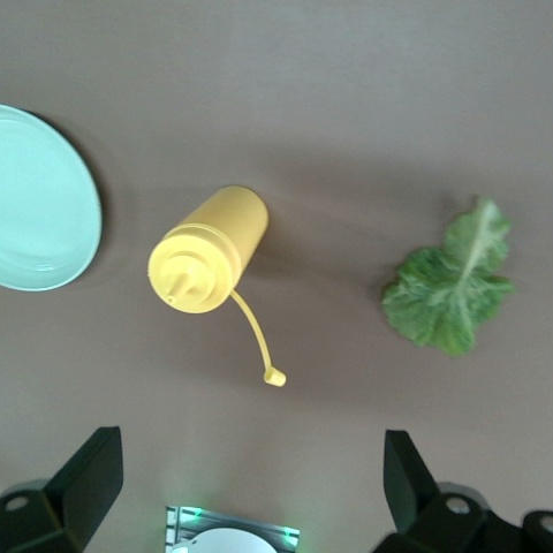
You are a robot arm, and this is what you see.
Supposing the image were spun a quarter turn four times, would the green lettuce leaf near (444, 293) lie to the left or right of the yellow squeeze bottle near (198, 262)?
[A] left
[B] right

[B]

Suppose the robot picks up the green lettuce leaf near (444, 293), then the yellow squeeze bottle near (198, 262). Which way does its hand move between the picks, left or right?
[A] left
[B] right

[A]

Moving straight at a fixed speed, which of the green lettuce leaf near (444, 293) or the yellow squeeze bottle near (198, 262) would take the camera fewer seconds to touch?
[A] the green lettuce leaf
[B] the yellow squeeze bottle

[B]

